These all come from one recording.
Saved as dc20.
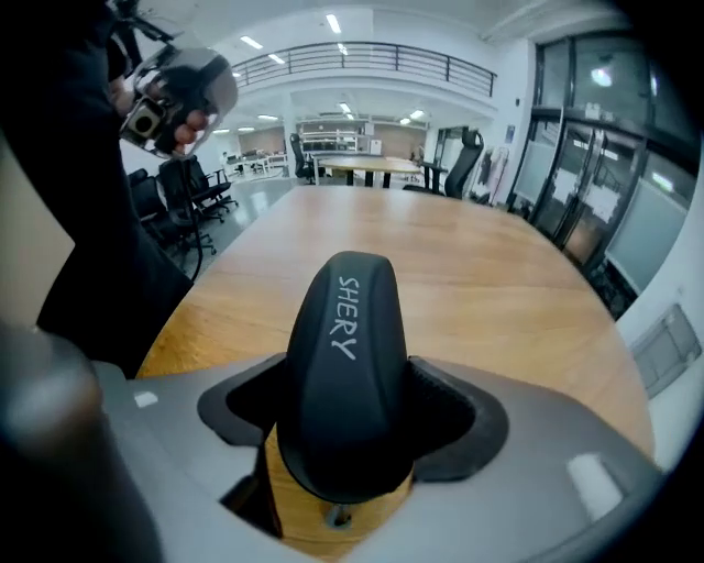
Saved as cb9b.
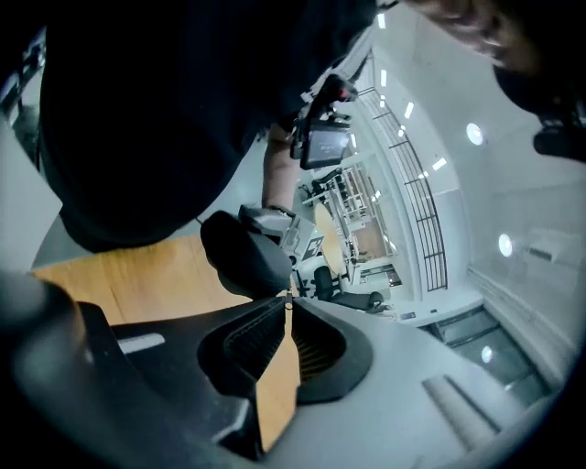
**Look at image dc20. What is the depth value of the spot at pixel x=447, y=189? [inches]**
48.6 inches.

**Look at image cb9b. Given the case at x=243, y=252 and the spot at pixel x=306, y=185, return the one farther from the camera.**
The spot at pixel x=306, y=185.

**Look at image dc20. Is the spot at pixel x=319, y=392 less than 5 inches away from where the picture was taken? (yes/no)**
Yes.

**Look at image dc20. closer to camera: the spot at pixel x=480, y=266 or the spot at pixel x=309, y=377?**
The spot at pixel x=309, y=377.

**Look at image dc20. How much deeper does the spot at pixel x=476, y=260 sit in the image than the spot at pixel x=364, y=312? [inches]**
6.2 inches.

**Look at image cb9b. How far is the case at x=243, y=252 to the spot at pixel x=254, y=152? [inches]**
113.1 inches.

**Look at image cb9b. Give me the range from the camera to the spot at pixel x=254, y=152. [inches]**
96.8 inches.

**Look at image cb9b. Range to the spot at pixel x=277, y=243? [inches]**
7.8 inches.

